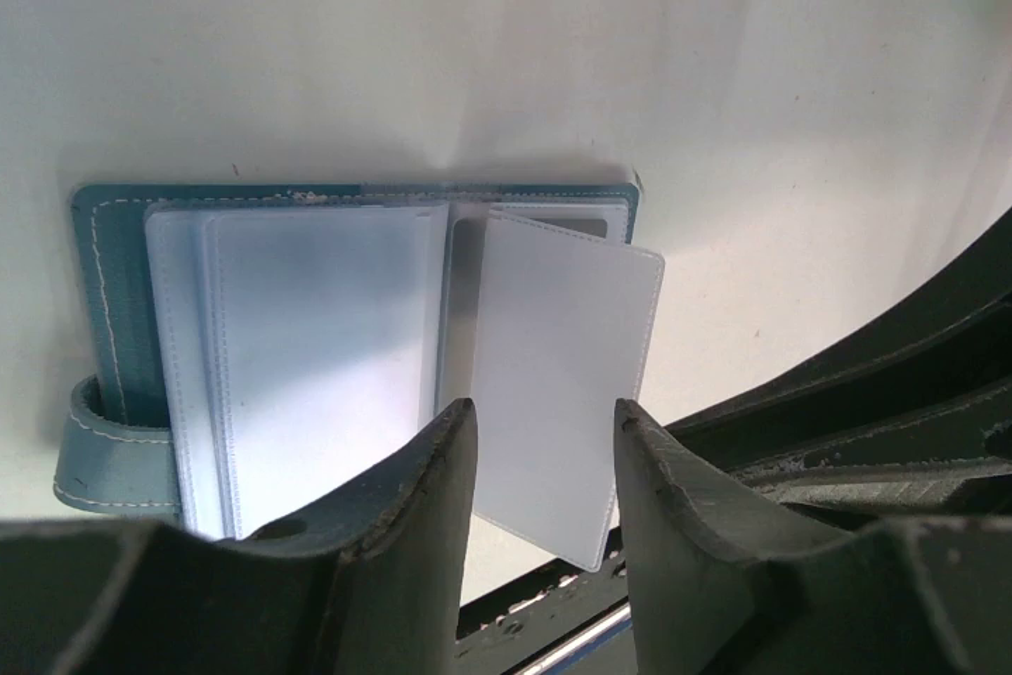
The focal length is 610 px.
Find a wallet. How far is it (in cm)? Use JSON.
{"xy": [312, 310], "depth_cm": 14.5}
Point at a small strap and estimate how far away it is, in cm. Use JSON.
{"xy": [114, 477], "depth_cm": 12.7}
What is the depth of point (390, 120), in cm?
15.2
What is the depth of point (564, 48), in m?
0.18
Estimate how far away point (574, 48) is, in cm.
17.8
